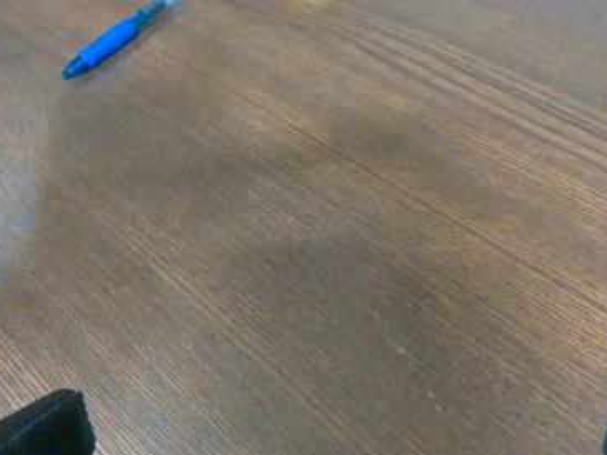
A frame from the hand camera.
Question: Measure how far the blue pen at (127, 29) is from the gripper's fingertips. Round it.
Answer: That's about 33 centimetres.

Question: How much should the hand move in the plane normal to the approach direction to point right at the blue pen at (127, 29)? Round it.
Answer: Move 15 centimetres left and 4 centimetres up.

